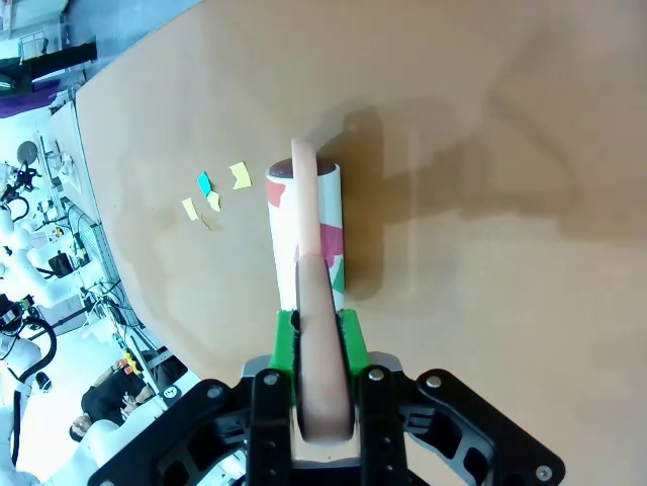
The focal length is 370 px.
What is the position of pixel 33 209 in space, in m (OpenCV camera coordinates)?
(-3.068, -0.443, 2.992)

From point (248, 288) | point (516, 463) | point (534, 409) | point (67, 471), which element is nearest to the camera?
point (516, 463)

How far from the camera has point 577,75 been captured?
4.50 inches

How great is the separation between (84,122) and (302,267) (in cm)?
75.3

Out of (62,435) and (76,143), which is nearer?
(76,143)

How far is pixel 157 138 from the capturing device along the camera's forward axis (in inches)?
15.74

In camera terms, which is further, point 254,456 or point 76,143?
point 76,143

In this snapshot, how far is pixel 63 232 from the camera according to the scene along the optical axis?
2.869 m

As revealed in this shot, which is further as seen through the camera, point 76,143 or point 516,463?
point 76,143

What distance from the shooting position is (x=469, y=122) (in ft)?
0.521

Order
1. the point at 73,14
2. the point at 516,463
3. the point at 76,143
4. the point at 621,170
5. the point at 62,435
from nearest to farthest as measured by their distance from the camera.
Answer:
the point at 516,463, the point at 621,170, the point at 76,143, the point at 62,435, the point at 73,14

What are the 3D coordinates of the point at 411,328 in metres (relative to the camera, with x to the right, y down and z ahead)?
(0.058, 0.051, 0.235)

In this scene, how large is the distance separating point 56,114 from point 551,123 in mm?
2297

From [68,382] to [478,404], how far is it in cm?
402.9

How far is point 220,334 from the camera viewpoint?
1.567 ft

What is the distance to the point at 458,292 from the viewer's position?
0.200m

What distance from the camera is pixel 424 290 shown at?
216 mm

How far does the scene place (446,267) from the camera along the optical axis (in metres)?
0.200

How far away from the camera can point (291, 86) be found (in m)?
0.227

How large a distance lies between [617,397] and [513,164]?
14.1 centimetres

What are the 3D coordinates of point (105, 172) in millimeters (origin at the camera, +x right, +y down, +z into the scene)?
(-430, -154, 623)

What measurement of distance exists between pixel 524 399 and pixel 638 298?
97mm

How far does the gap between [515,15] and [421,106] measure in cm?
6.9
